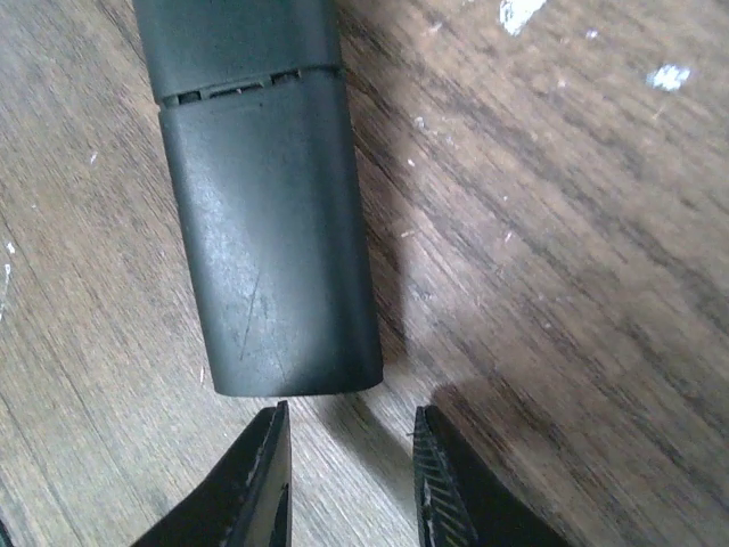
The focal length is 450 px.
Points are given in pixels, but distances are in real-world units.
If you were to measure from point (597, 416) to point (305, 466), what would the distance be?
69 millimetres

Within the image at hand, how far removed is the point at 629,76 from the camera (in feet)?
0.250

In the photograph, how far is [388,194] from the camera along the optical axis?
0.317 ft

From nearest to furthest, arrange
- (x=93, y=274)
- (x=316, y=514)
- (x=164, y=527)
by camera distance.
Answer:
(x=164, y=527) → (x=316, y=514) → (x=93, y=274)

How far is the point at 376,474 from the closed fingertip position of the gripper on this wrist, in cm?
1.5

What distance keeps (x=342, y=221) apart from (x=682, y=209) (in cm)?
5.9

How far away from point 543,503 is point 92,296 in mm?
140

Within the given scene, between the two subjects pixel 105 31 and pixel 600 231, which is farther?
pixel 105 31

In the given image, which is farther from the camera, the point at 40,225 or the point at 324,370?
the point at 40,225

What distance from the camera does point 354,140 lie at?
9.9cm

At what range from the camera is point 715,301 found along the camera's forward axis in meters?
0.073

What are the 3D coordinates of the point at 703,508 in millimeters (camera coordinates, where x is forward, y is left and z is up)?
(77, -59, -41)

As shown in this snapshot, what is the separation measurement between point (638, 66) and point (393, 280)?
0.195 feet

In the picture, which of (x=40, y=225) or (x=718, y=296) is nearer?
(x=718, y=296)

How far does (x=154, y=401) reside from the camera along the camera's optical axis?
0.440 feet

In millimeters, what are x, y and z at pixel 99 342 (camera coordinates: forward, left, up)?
(143, 85, -22)

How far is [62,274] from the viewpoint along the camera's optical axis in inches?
5.85

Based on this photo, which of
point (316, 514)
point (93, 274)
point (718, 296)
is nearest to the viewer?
point (718, 296)

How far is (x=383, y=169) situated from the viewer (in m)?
0.097

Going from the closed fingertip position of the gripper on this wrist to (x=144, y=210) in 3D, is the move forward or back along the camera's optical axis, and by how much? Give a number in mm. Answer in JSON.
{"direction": "forward", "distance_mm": 34}

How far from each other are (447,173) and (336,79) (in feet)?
0.094

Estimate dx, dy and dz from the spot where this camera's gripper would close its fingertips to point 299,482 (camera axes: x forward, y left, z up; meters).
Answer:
(0.018, 0.018, -0.019)

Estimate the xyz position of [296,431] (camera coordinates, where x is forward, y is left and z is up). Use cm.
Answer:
(11.2, 1.7, -4.0)

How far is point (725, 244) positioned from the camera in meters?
0.072

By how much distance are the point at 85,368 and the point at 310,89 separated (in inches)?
4.87

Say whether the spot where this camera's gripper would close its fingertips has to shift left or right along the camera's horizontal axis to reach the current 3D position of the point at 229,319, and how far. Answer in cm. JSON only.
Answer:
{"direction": "left", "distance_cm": 2.9}

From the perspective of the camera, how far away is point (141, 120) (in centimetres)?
12.7
